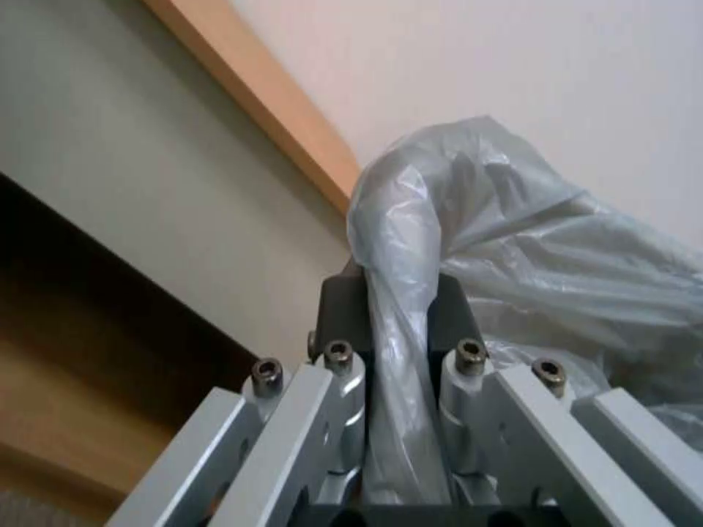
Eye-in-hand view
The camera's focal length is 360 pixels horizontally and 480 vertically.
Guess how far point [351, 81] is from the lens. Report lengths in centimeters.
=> 57.3 centimeters
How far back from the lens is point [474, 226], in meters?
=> 0.135 meters
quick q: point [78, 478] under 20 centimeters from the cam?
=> no
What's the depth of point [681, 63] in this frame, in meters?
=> 0.677 meters
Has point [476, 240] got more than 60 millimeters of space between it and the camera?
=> yes
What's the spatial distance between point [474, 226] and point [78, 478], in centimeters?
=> 44.3 centimeters
